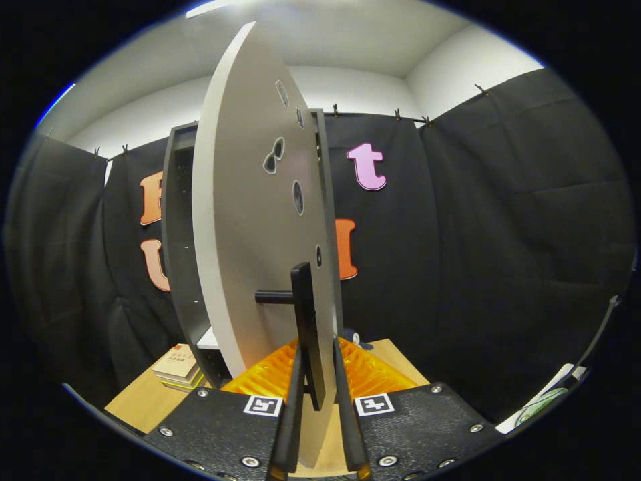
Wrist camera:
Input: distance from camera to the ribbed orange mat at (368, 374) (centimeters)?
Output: 8cm
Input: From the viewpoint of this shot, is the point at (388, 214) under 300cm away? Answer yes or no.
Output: Yes
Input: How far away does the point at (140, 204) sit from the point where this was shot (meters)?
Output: 0.79m
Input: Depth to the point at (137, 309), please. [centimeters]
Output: 76cm
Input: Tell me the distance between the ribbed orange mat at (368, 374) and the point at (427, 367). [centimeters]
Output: 151cm
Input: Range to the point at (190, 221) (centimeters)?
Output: 49cm
